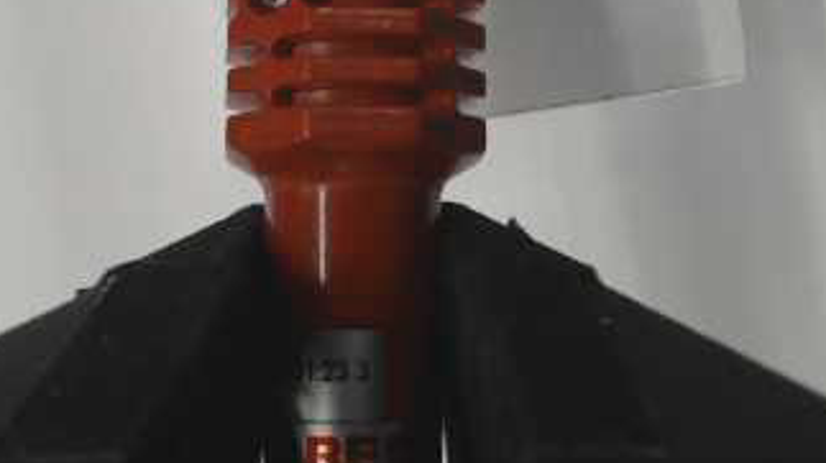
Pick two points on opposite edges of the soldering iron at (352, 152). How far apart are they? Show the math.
Physical size ≈ 2.3 cm
Opposite edges: (228, 152), (479, 152)
Apparent size = 479 - 228 = 251 px
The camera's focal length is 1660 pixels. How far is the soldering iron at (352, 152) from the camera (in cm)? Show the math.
Distance from the camera = focal length * physical size / apparent size = 1660 * 2.3 / 251 = 15.2 cm
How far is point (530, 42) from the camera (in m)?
0.192
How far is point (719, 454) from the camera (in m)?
0.084
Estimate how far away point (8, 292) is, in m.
0.214
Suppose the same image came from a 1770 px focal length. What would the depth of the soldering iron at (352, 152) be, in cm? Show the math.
Distance from the camera = focal length * physical size / apparent size = 1770 * 2.3 / 251 = 16.2 cm
